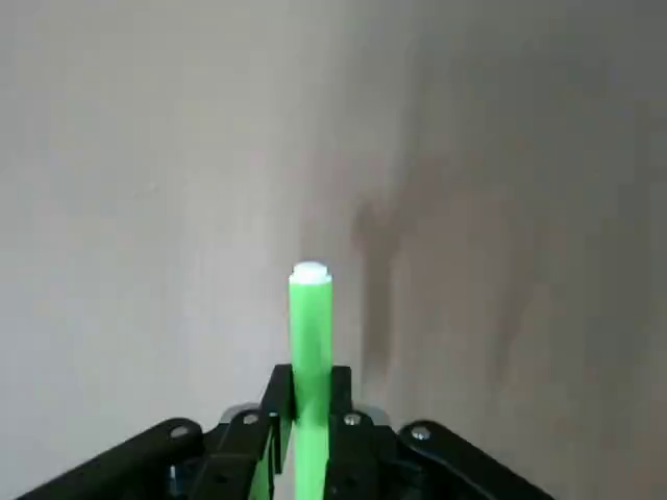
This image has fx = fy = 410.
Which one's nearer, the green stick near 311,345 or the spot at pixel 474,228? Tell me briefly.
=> Should be the green stick near 311,345.
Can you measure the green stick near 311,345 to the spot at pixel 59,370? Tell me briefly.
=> Around 22.5 cm, point to point.
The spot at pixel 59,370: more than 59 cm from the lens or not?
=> no
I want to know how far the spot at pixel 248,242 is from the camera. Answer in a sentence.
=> I'd estimate 24.2 cm.
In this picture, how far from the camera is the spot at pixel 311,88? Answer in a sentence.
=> The camera is 22.2 cm from the spot at pixel 311,88.
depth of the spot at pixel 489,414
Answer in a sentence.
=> It's 25.0 cm away.
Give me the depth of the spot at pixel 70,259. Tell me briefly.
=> Maybe 25.4 cm.
